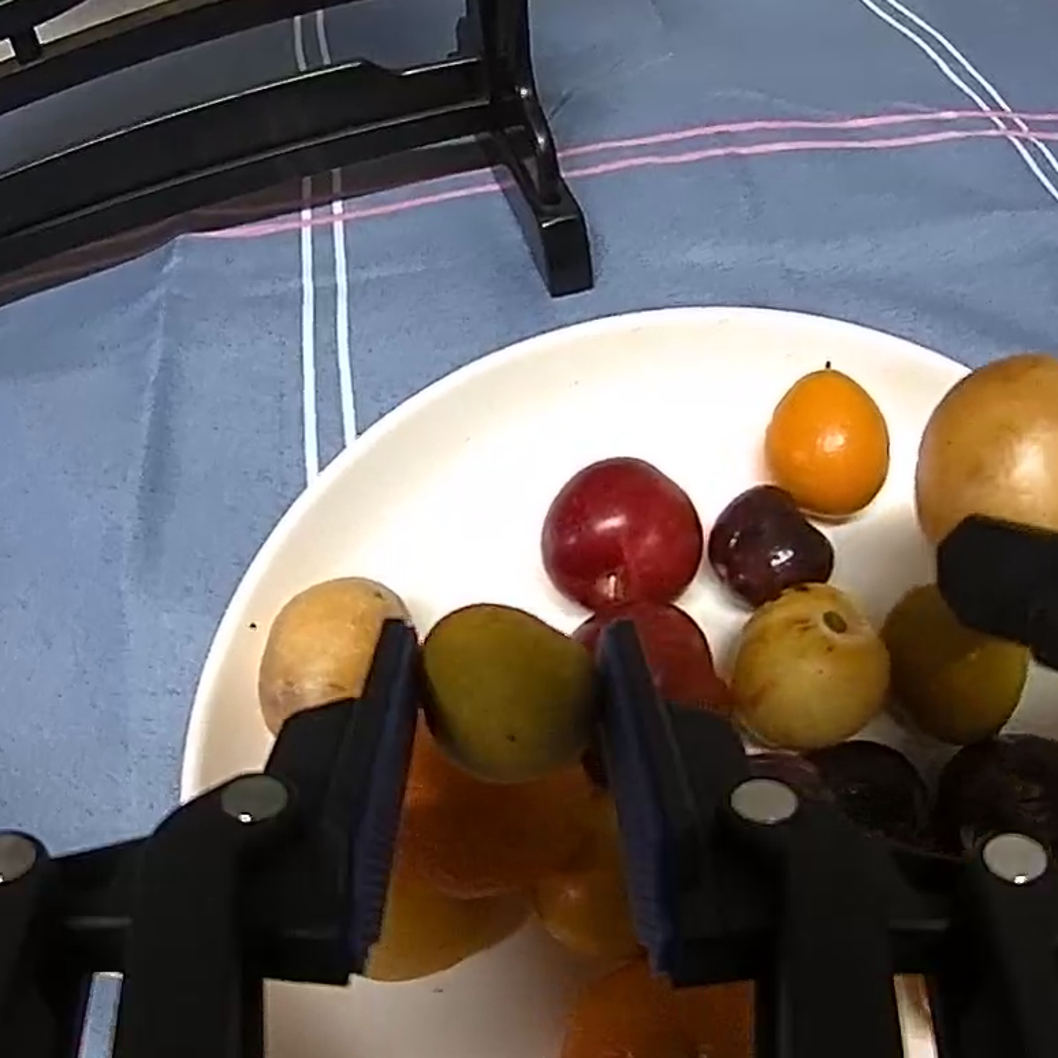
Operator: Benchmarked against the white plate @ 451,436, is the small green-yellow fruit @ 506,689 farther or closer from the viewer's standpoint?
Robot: Closer.
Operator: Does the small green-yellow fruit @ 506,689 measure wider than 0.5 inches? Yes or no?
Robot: Yes.
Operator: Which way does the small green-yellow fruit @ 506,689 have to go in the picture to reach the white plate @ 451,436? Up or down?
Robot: Up.
